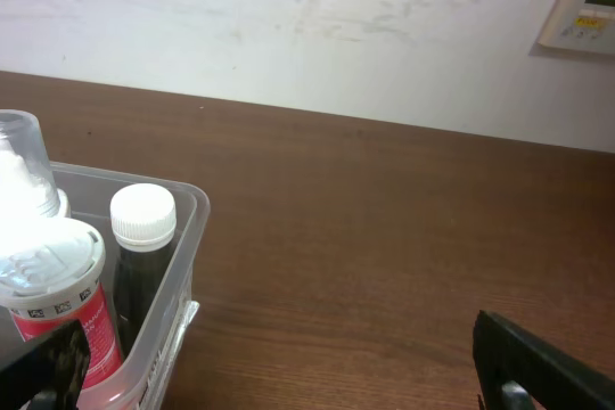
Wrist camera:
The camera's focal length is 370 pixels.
Along the gripper's pointing direction, how far is the fingertip plane from the dark bottle?
[A] 4.5 cm
[B] 8.6 cm
=> [B] 8.6 cm
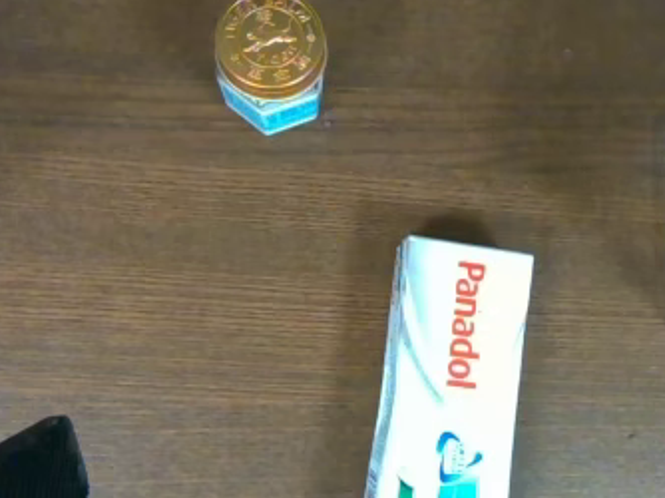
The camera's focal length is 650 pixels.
Along the gripper's pointing direction, how far is the fingertip plane from the gold lid?
[A] 8.1 cm
[B] 16.6 cm
[C] 3.9 cm
=> [B] 16.6 cm
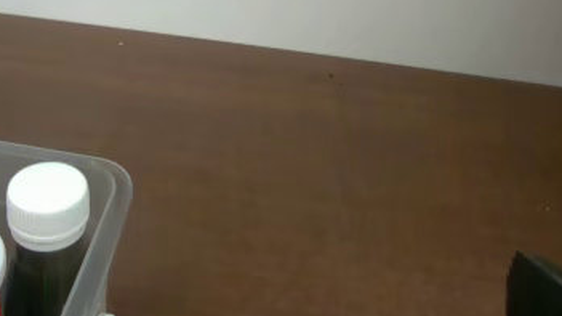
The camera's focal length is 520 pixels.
Along the gripper's pointing direction, how far is the fingertip plane from the dark bottle?
[A] 21.0 cm
[B] 32.6 cm
[C] 13.5 cm
[D] 8.7 cm
=> [D] 8.7 cm
